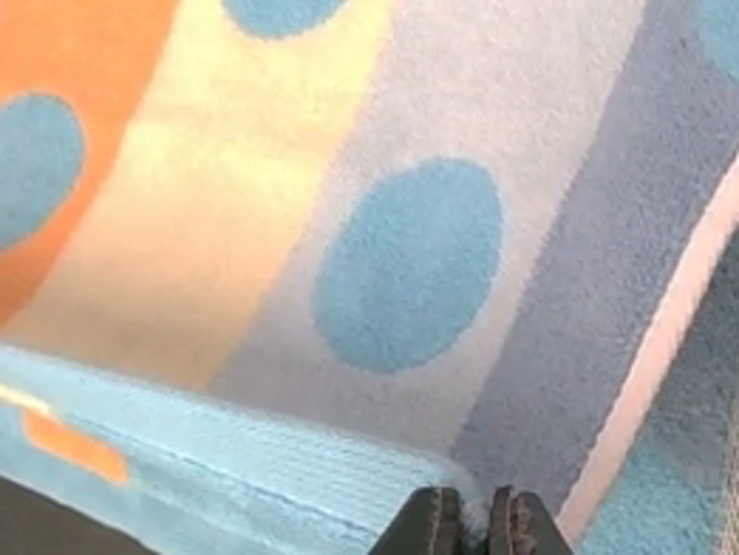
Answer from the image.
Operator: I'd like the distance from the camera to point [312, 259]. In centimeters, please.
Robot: 25.1 centimetres
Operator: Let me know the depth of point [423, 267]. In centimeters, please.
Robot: 23.6 centimetres
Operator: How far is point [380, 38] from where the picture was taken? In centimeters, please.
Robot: 24.8 centimetres
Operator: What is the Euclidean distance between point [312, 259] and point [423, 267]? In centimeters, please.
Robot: 2.8 centimetres
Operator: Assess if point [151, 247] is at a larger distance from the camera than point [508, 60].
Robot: yes
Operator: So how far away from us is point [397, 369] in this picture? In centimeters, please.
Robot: 23.3 centimetres
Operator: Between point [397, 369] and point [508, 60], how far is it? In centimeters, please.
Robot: 6.7 centimetres
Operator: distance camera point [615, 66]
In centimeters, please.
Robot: 21.6 centimetres
